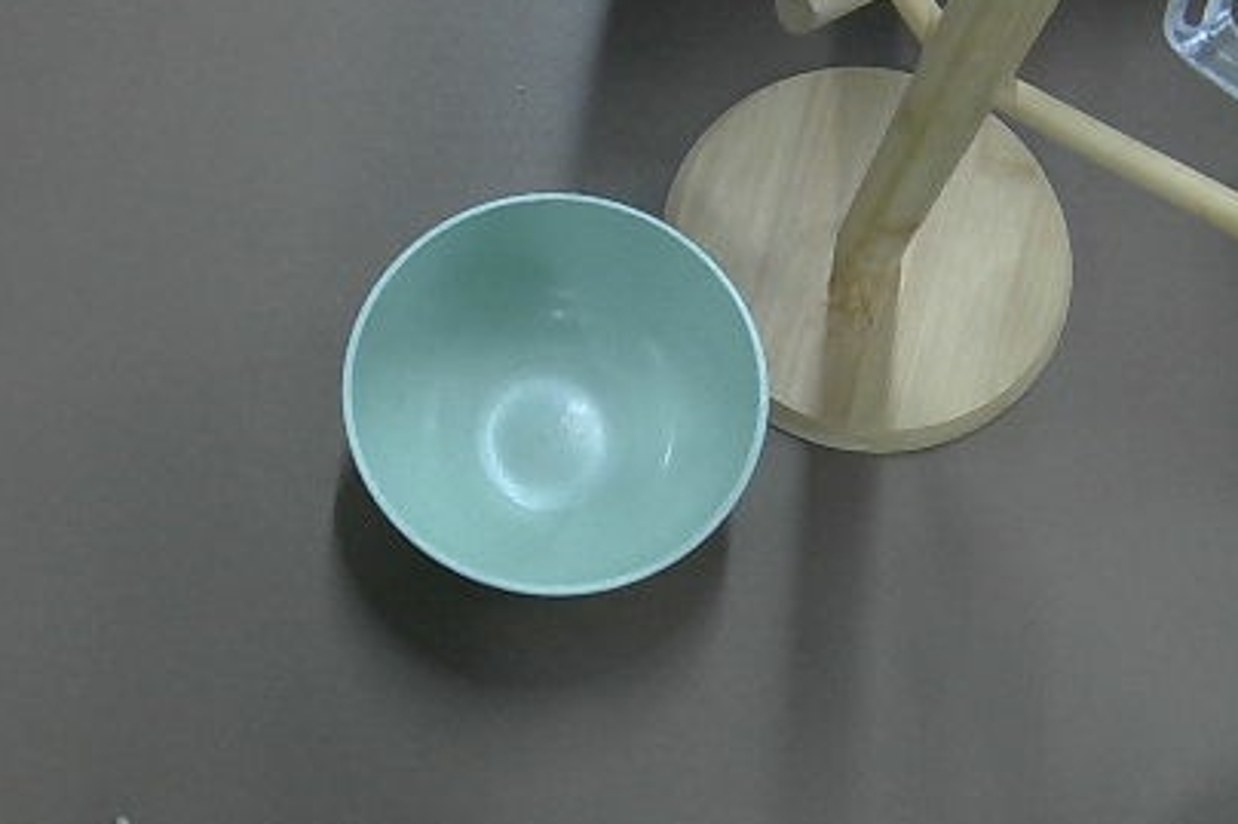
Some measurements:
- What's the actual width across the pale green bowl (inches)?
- ~5.3 inches
